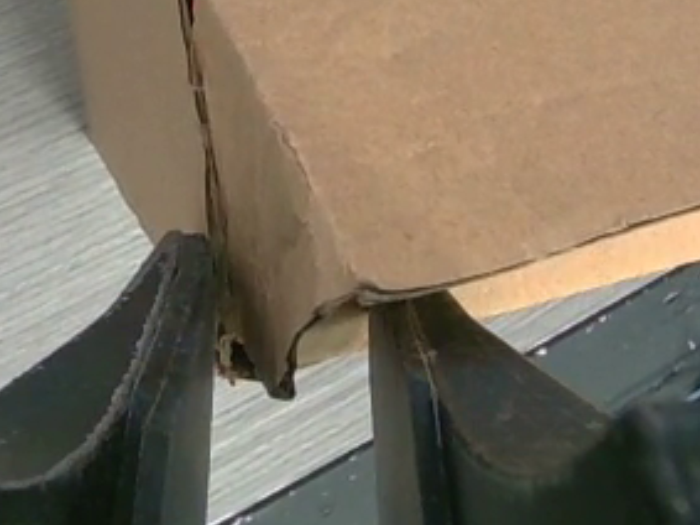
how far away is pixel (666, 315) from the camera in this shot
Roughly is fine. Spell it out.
four hundred twenty-eight millimetres
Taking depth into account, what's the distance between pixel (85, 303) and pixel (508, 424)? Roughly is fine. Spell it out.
two hundred sixty millimetres
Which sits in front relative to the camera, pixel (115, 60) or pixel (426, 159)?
pixel (426, 159)
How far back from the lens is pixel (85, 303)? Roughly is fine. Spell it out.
three hundred twenty millimetres
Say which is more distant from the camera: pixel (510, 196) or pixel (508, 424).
pixel (510, 196)
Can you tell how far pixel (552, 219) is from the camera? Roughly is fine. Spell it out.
one hundred nineteen millimetres
